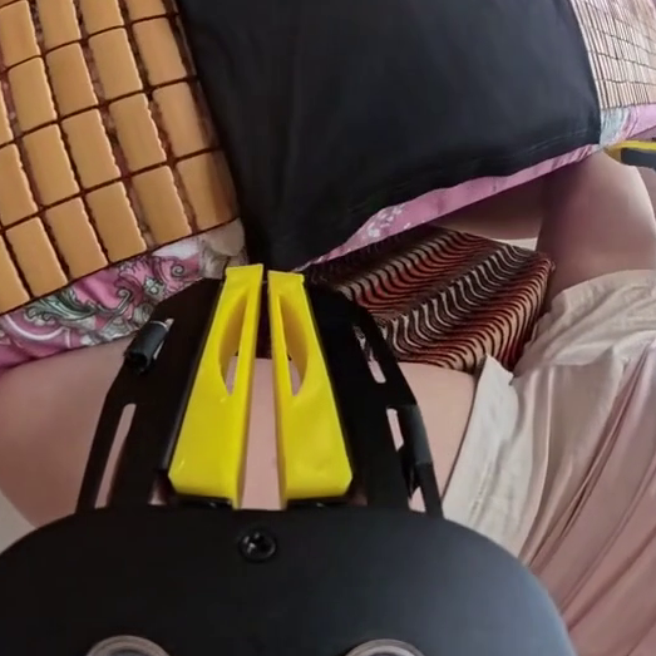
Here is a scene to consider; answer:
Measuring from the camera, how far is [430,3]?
0.205 m

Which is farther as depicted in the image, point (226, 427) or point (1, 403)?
point (1, 403)

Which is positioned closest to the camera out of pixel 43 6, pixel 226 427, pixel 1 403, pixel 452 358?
pixel 226 427

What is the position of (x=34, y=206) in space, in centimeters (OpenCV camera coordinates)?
(-15.7, -6.0, 13.8)

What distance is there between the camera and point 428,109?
23.4 centimetres

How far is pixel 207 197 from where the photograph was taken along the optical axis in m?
0.183

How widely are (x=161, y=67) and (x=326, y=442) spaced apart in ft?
0.668

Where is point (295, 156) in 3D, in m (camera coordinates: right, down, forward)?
(-0.018, -0.103, 0.196)

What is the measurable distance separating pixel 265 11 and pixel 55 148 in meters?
0.152

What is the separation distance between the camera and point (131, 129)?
0.150m

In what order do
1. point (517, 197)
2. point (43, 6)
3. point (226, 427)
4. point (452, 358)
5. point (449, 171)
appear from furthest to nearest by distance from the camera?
point (517, 197) → point (452, 358) → point (449, 171) → point (43, 6) → point (226, 427)

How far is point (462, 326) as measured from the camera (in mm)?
369

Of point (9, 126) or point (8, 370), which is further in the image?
point (8, 370)

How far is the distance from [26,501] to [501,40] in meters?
0.548

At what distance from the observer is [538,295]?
0.393 meters

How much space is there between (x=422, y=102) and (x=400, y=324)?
224 millimetres

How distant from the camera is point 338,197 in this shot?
224 mm

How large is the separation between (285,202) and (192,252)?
0.064 m

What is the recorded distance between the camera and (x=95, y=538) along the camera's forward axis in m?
0.045

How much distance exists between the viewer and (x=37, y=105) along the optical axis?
0.394 ft

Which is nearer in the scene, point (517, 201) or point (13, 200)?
point (13, 200)

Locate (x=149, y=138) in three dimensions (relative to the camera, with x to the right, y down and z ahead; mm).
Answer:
(-96, -102, 157)

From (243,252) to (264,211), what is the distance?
0.106 feet
